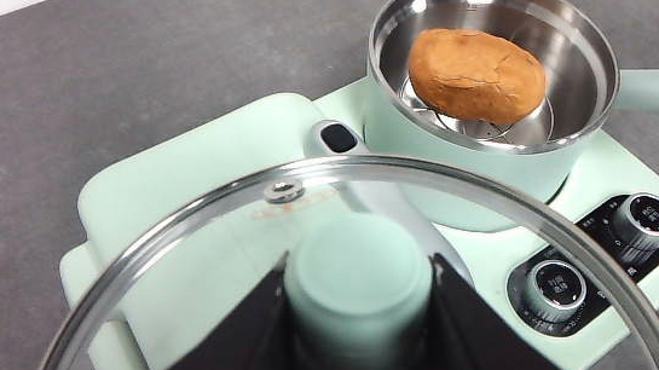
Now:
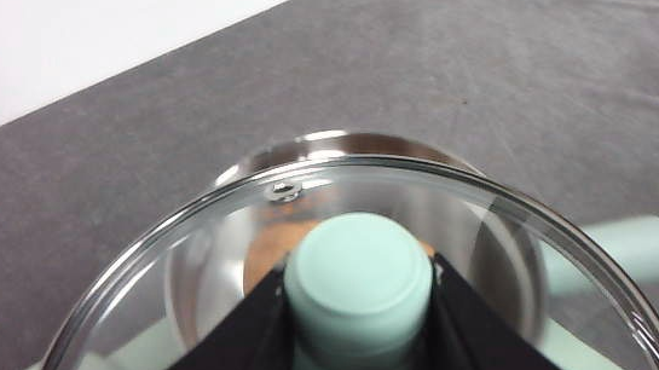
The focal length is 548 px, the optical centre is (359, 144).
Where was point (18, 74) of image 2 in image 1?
out of view
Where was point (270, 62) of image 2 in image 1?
out of view
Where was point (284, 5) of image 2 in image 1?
out of view
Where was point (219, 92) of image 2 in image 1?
out of view
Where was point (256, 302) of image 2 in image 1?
on the gripper
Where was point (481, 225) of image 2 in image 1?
[586, 27]
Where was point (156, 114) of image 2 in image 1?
out of view
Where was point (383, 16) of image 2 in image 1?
out of view
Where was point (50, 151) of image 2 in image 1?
out of view
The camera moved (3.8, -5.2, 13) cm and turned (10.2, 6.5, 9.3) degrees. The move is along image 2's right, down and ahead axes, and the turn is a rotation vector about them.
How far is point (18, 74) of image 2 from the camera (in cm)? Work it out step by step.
Match in image 1: out of view, so can't triangulate
Estimated depth ≈ 50.7 cm
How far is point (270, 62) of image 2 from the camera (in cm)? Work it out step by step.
Match in image 1: out of view, so can't triangulate
Estimated depth ≈ 59.6 cm
